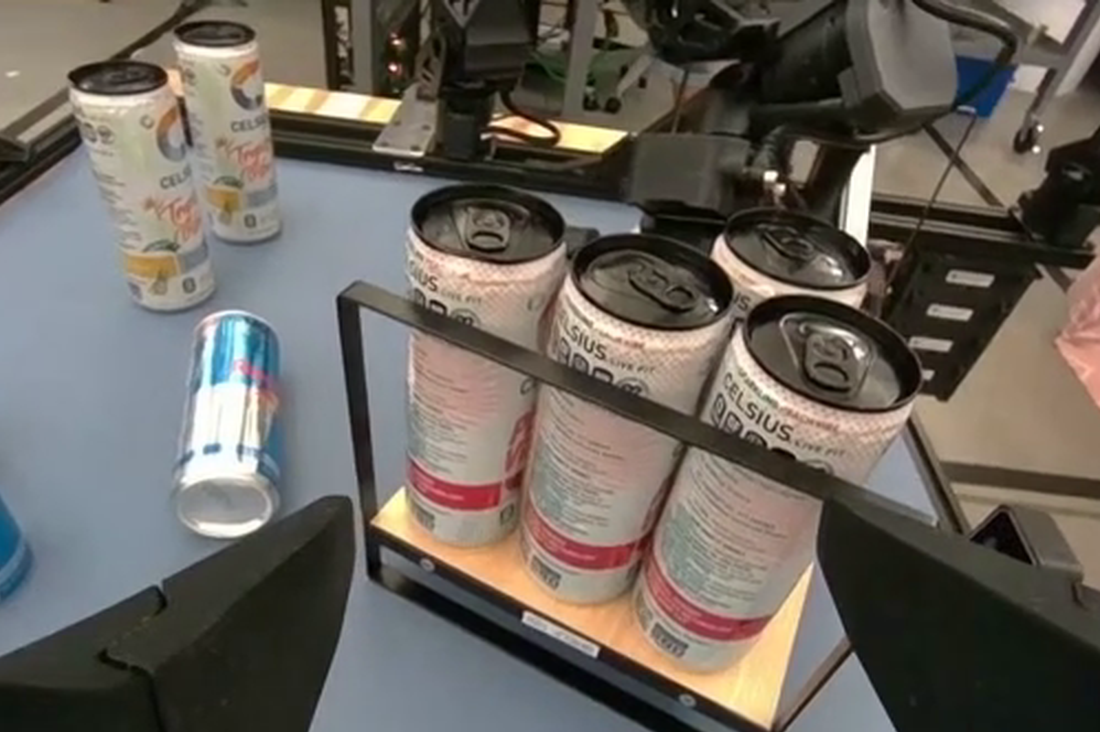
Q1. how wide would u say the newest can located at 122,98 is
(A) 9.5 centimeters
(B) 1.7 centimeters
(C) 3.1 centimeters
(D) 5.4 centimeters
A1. (D) 5.4 centimeters

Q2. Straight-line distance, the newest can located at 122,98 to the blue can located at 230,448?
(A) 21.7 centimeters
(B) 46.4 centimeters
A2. (A) 21.7 centimeters

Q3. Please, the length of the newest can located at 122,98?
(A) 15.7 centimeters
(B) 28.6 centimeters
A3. (A) 15.7 centimeters

